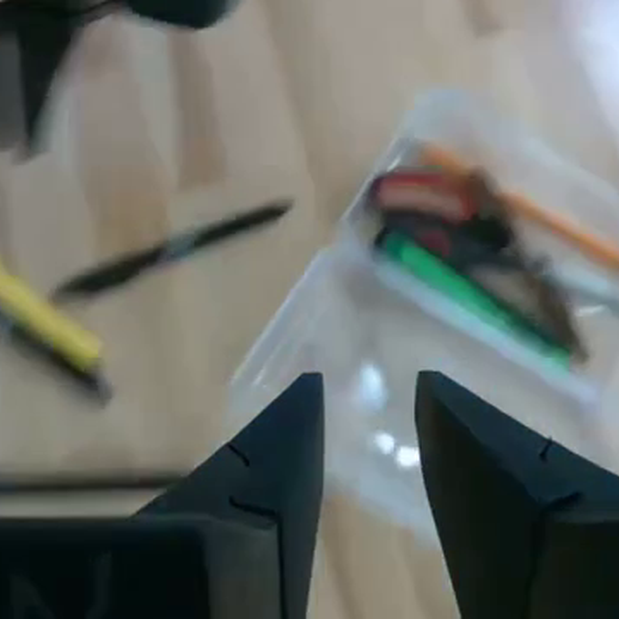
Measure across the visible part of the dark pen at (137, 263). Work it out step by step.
Physical size ≈ 14.8 cm
Edges: (54, 298), (287, 201)
Size in the image = √((287 − 54)² + (298 − 201)²) = 252 px
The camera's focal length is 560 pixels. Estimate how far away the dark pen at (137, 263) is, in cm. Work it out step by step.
Depth = focal length × physical size ÷ size in the image = 560 × 14.8 ÷ 252 = 32.9 cm
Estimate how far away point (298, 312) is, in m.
0.339
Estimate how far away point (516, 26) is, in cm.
41.5
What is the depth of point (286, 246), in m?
0.347
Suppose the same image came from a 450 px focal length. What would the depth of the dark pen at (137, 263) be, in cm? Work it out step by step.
Depth = focal length × physical size ÷ size in the image = 450 × 14.8 ÷ 252 = 26.4 cm
